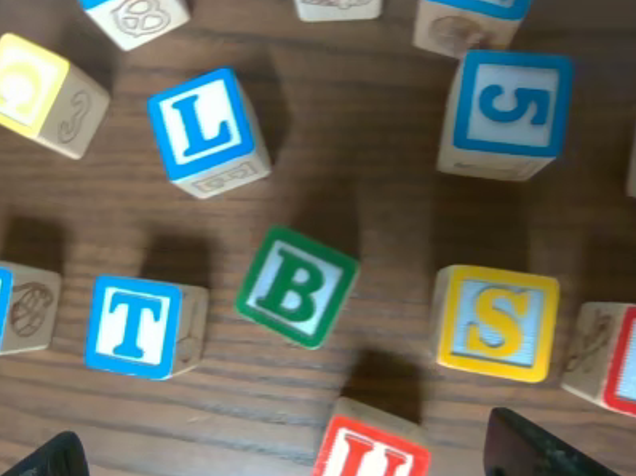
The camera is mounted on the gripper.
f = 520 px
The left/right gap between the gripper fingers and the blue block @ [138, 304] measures 43 mm left.
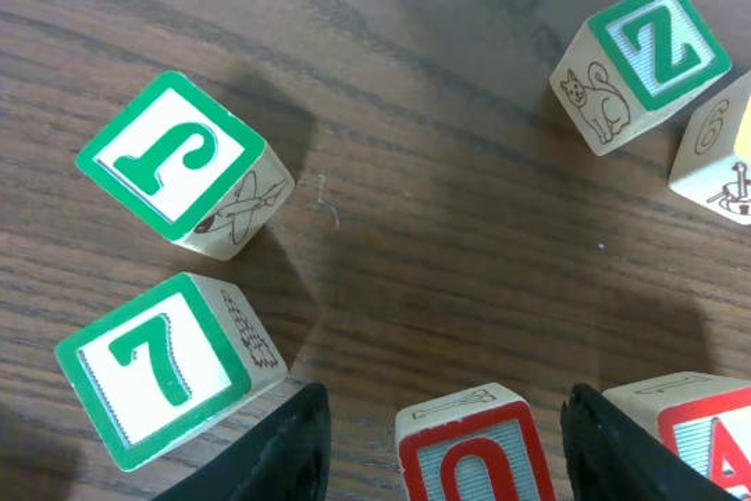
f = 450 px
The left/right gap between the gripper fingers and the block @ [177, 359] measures 54 mm left.
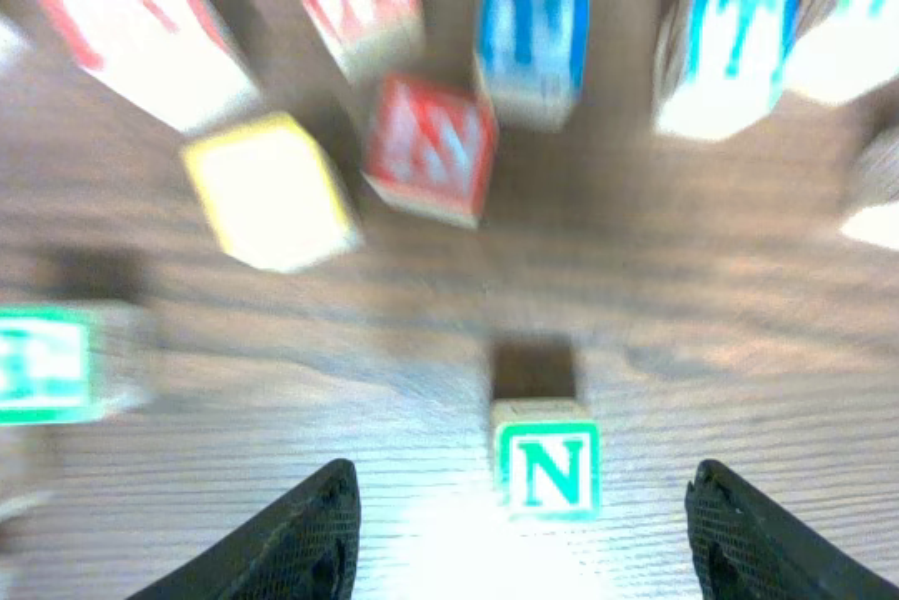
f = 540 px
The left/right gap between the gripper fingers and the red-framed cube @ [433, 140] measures 23 mm left.
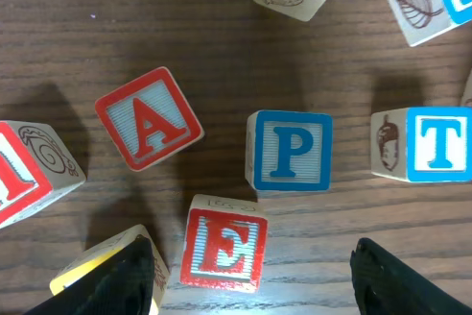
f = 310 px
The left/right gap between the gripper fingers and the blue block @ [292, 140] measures 16 mm right.
